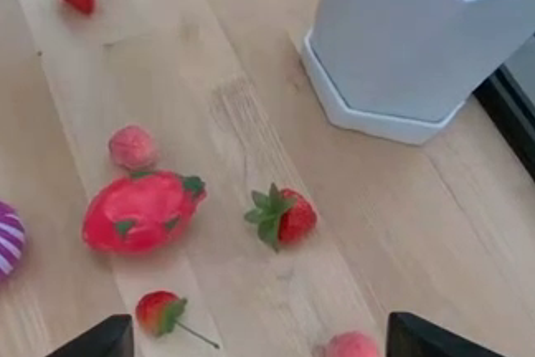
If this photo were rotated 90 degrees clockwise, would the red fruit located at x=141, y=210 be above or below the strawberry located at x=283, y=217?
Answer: above
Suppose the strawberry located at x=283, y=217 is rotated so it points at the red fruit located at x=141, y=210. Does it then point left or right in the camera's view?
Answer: left
